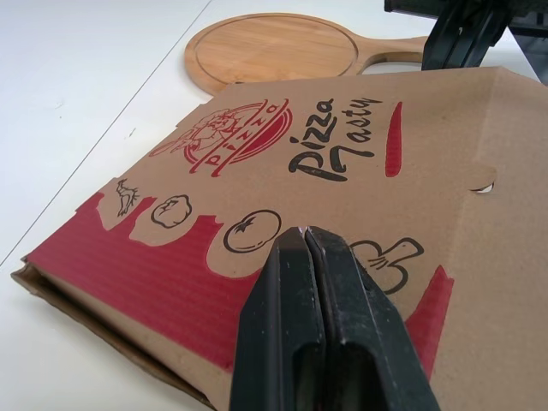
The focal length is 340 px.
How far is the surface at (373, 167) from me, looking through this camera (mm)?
It's about 137 mm away.
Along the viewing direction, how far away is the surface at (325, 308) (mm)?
That's 64 mm.
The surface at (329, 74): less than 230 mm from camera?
No.
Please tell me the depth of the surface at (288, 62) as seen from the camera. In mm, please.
Looks like 351 mm.
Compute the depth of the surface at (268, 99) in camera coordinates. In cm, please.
I'd say 21.3 cm.
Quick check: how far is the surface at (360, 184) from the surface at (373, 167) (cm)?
Just about 1.2 cm.
